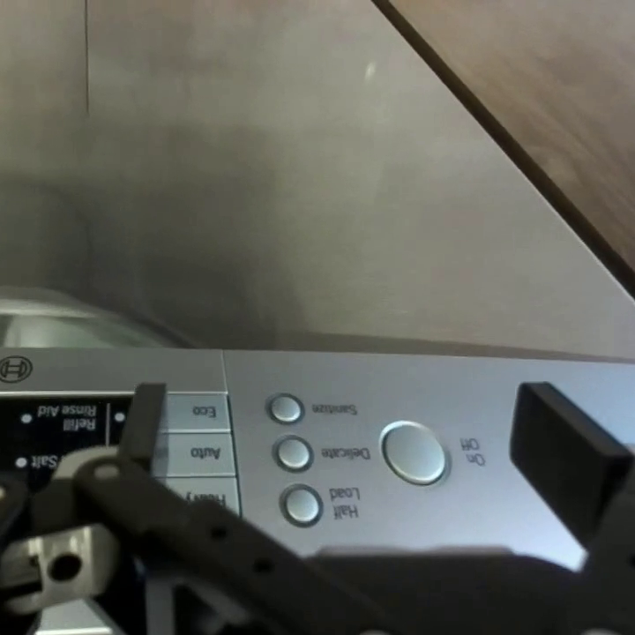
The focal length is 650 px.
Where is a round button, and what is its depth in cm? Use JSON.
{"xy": [413, 451], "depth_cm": 21.2}
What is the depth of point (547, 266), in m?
0.31
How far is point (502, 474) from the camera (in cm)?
21.0
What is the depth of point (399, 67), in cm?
50.2
